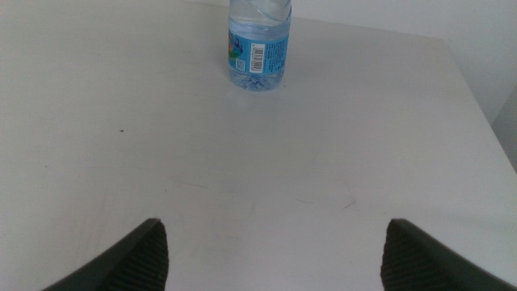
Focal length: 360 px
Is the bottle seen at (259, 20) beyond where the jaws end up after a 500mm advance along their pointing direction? no
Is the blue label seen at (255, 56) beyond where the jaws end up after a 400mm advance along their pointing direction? no
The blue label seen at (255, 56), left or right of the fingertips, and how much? 0.011m left
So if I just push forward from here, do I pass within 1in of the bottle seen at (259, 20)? no
